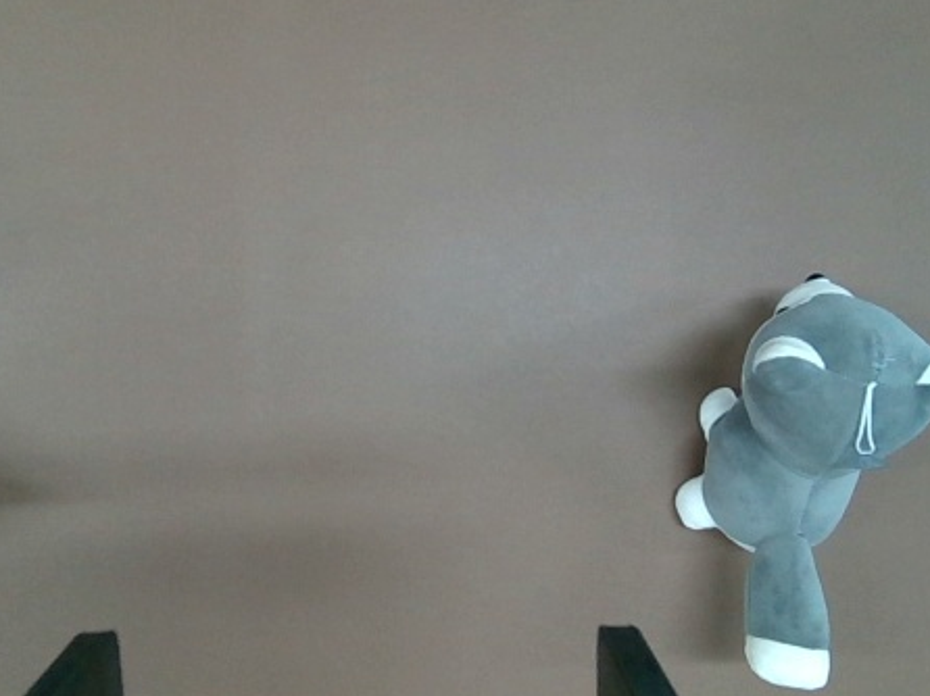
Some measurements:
The move that takes the tool tip to the plush @ (841, 382), in its own frame, is two hundred seventy-three millimetres to the right, two millimetres up and three hundred twenty-two millimetres forward.
